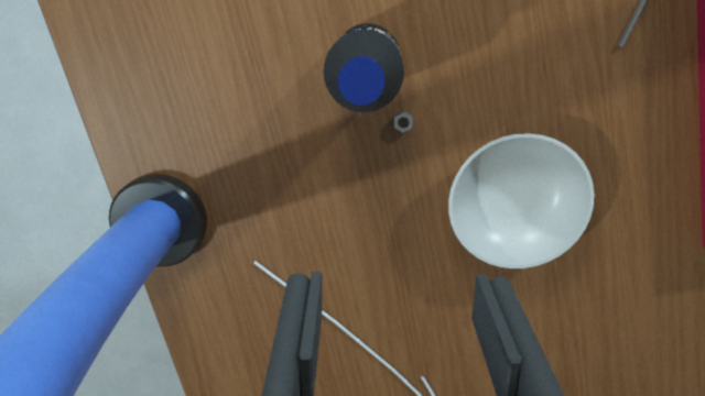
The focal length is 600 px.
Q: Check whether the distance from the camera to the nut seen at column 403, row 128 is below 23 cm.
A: Nope.
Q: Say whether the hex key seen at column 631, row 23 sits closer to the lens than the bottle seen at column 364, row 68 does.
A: Nope.
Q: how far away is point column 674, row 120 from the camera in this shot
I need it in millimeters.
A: 530
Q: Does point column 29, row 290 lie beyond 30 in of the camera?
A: Yep.
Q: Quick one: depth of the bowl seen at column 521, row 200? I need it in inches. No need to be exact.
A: 22
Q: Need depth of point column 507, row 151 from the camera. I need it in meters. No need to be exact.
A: 0.54
